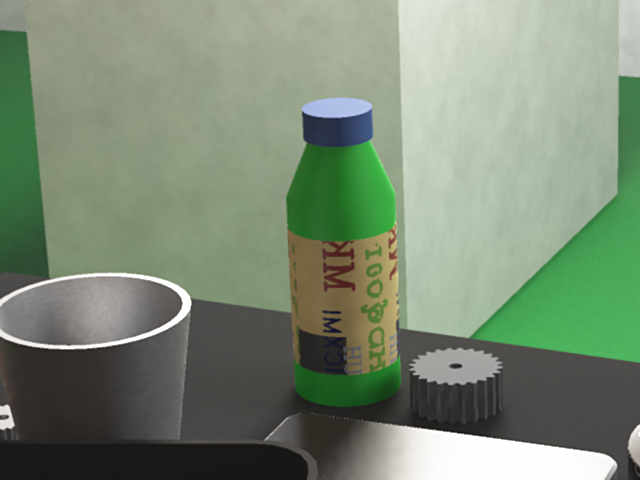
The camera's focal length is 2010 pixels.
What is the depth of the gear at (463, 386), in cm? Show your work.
True span: about 3.9 cm
Edges: (410, 386), (502, 386)
Span in the image = 502 - 410 = 92 px
Distance from the camera = focal length * true span / span in the image = 2010 * 3.9 / 92 = 85.2 cm
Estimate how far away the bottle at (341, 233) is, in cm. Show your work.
True span: about 13.4 cm
Edges: (336, 98), (348, 405)
Span in the image = sqrt((348 - 336)^2 + (405 - 98)^2) = 307 px
Distance from the camera = focal length * true span / span in the image = 2010 * 13.4 / 307 = 87.7 cm
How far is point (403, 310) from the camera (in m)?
2.35
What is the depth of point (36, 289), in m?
0.80
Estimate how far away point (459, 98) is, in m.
2.42
